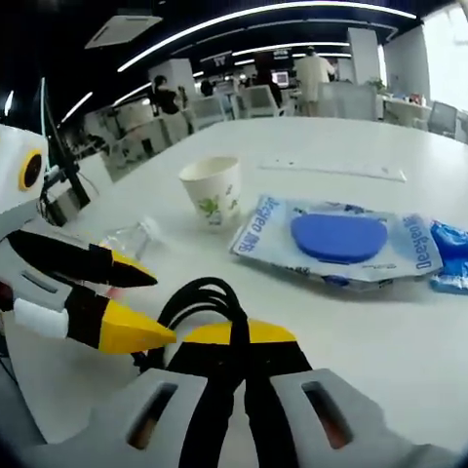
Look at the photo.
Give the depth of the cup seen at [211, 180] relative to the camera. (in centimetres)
21.3
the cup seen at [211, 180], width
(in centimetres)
5.8
